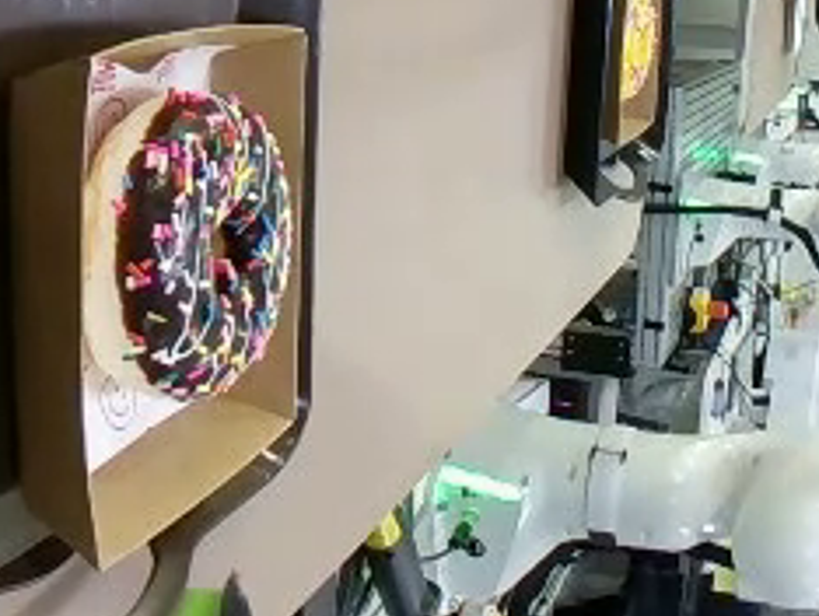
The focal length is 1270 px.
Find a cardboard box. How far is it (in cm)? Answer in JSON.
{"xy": [96, 502], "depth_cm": 34.3}
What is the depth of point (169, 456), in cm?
38.5
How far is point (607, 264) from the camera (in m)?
1.114
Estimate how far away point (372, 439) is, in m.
0.616
